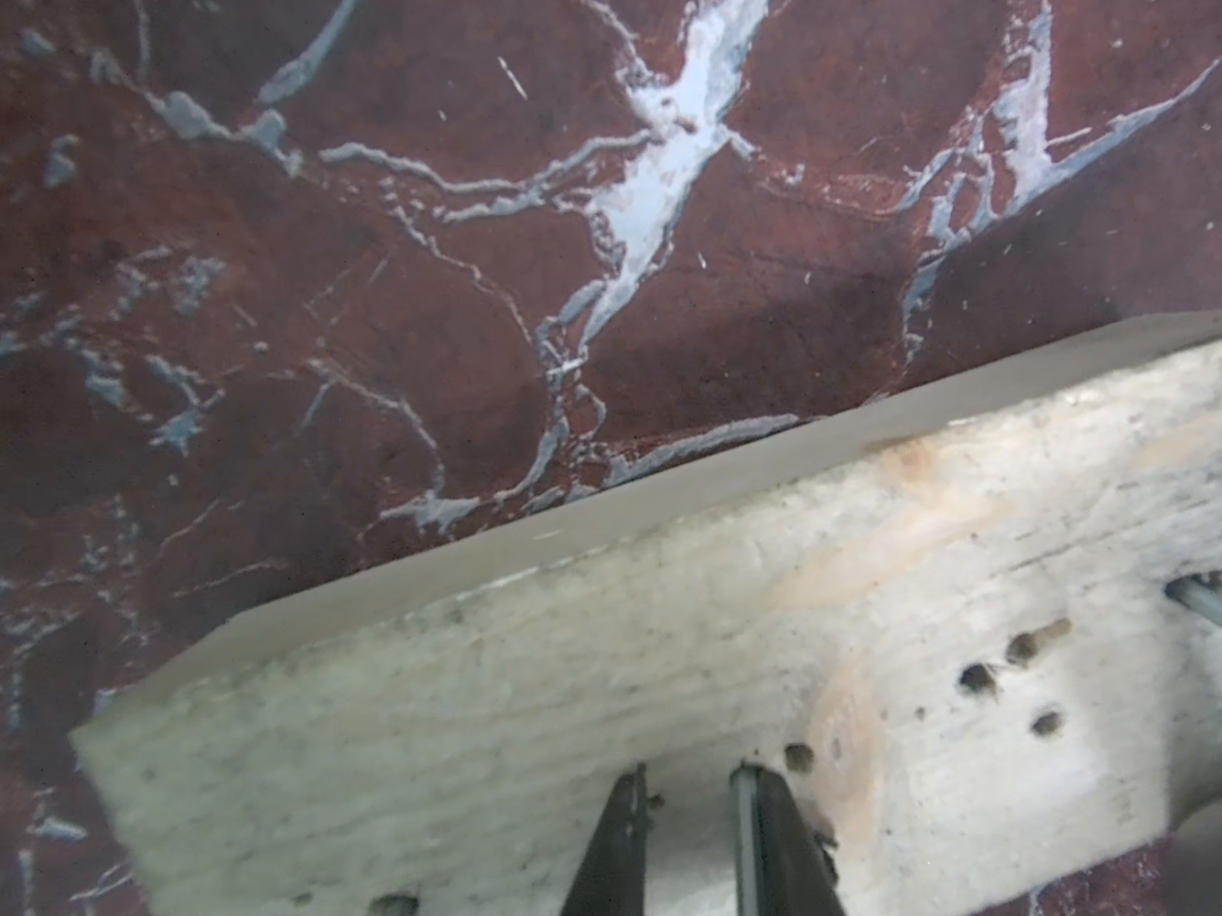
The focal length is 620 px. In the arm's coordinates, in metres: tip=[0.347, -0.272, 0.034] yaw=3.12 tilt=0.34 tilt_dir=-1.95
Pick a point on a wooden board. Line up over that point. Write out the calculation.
Wooden board: pixel (397, 734)
Going straight down, the gripper lands at: (697, 789)
Error right in the picture ≈ -0.044 m
Error up in the picture ≈ 0.012 m
Picture right, in the arm's axes = (cos(yaw), sin(yaw)) = (cos(3.12), sin(3.12)) = (-1.000, 0.022)
Picture up, in the arm's axes = (-sin(yaw), cos(yaw)) = (-0.022, -1.000)
Move = error right × picture right + error up × picture up = -0.044 × (-1.000, 0.022) + 0.012 × (-0.022, -1.000) = (0.044, -0.013) m
Goal = tip + move = (0.347, -0.272) + (0.044, -0.013) = (0.391, -0.285) m
Length of the move = √(0.044² + (-0.013)²) = 0.046 m
Lined up before the move (within 0.02 m)? 0.046 ≥ 0.02, so no
